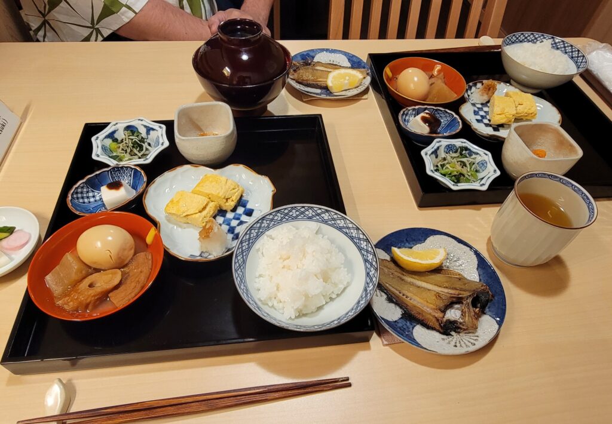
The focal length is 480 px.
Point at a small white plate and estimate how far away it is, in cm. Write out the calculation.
Pixel: (226, 220)
Edge pixels: (151, 217), (275, 190)
Size in the image = sqrt((275 - 151)^2 + (217 - 190)^2) = 127 px
Actual size: about 12.0 cm
Depth = focal length * actual size / size in the image = 480 * 12.0 / 127 = 45.4 cm
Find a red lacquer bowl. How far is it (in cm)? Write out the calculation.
Pixel: (69, 243)
Edge pixels: (27, 291), (151, 224)
Size in the image = sqrt((151 - 27)^2 + (291 - 224)^2) = 141 px
Actual size: about 11.5 cm
Depth = focal length * actual size / size in the image = 480 * 11.5 / 141 = 39.1 cm
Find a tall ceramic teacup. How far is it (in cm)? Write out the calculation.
Pixel: (534, 228)
Edge pixels: (495, 252), (581, 188)
Size in the image = sqrt((581 - 495)^2 + (252 - 188)^2) = 107 px
Actual size: about 9.1 cm
Depth = focal length * actual size / size in the image = 480 * 9.1 / 107 = 40.8 cm
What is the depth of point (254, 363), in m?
0.366
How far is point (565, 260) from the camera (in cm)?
44.2
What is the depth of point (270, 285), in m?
0.366
